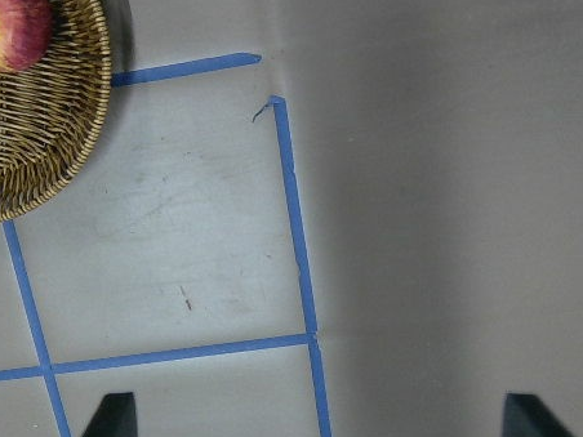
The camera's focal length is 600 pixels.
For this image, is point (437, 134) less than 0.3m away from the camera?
No

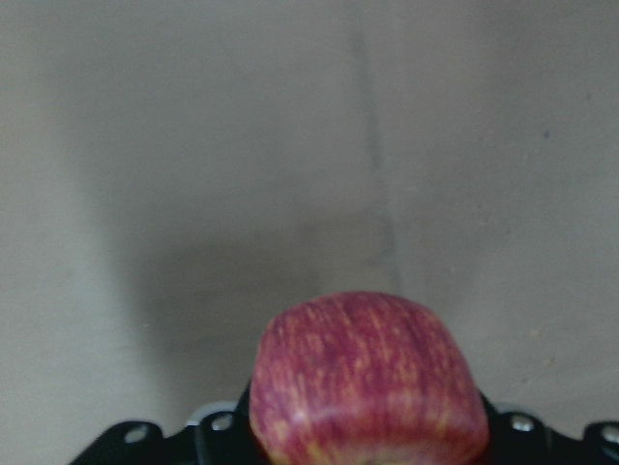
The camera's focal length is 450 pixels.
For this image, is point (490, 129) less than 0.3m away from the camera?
Yes

